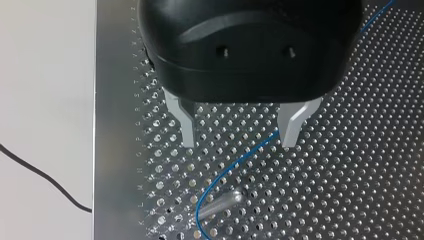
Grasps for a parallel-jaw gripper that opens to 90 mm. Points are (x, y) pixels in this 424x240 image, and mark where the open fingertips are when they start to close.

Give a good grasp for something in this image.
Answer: [[240, 149], [250, 162]]

